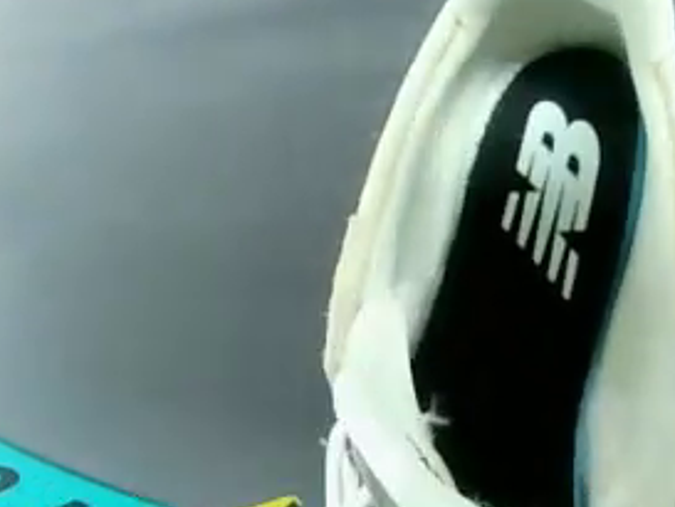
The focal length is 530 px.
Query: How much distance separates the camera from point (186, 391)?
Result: About 24.3 cm.
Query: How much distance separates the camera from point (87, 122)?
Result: About 29.1 cm.
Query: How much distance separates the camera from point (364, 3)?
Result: About 22.9 cm.
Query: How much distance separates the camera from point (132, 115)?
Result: About 27.5 cm.
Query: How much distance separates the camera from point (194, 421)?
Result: About 24.1 cm.
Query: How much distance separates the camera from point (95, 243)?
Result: About 27.6 cm.
